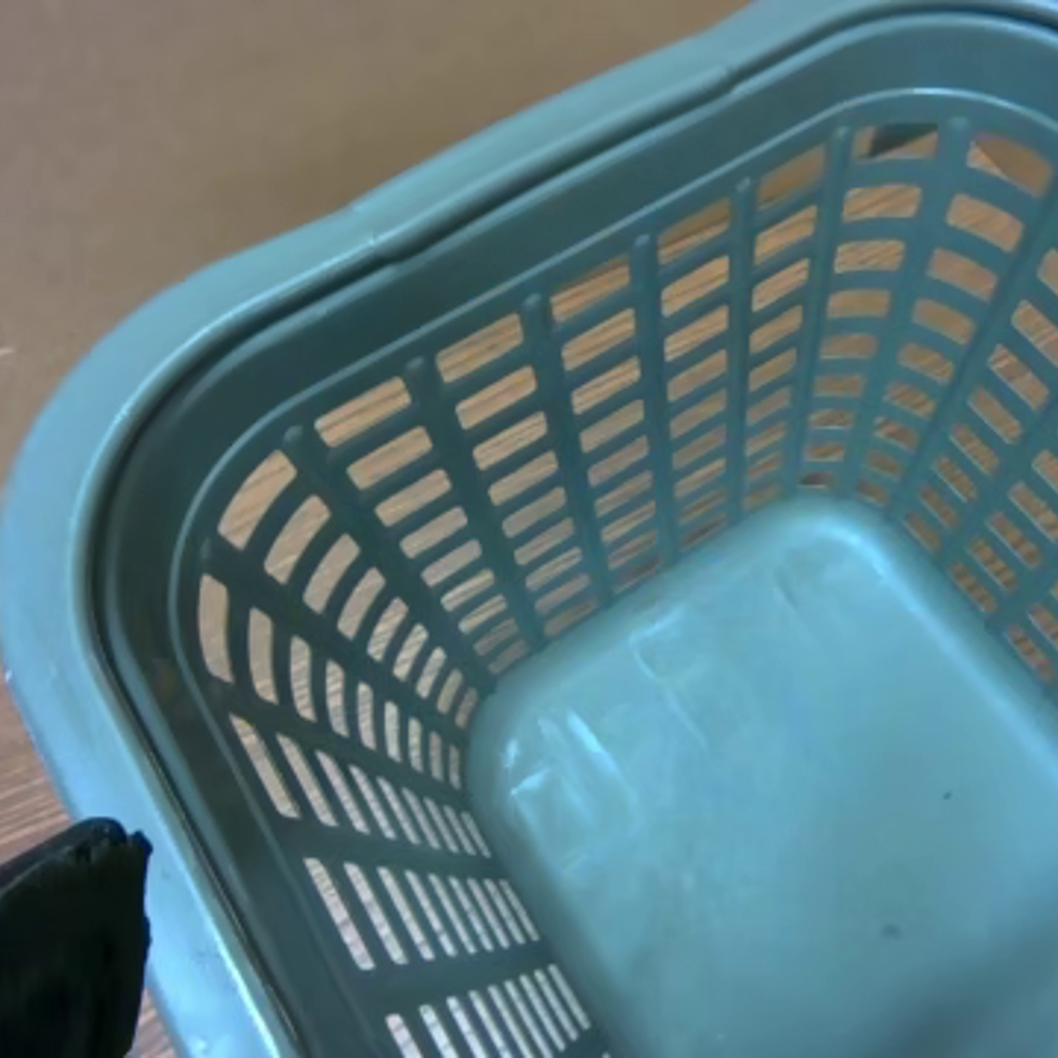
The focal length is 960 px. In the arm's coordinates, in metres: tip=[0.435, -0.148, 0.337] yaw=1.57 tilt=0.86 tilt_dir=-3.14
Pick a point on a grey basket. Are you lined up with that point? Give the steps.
Grey basket: at (304, 442)
Spot straight below the gripper: (652, 938)
Offset right in the image: about -0.088 m
Offset up in the image: about 0.110 m
Image right, in the arm's axes = (cos(yaw), sin(yaw)) = (cos(1.57), sin(1.57)) = (0.001, 1.000)
Image up, in the arm's axes = (-sin(yaw), cos(yaw)) = (-1.000, 0.001)
Move = offset right * image right + offset up * image up = -0.088 * (0.001, 1.000) + 0.110 * (-1.000, 0.001) = (-0.110, -0.088) m
New position = tip + move = (0.435, -0.148) + (-0.110, -0.088) = (0.325, -0.236) m
Length of the move = sqrt((-0.110)^2 + (-0.088)^2) = 0.141 m
Lined up (within 0.02 m)? 0.141 >= 0.02, so no
